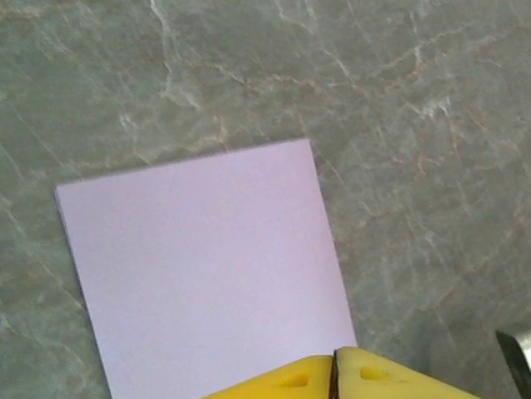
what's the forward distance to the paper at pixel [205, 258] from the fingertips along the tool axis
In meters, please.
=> 0.077 meters
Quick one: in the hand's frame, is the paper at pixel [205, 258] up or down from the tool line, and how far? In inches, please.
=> 1.0 inches down
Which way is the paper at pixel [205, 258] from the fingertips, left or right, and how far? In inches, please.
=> 1.8 inches to the left
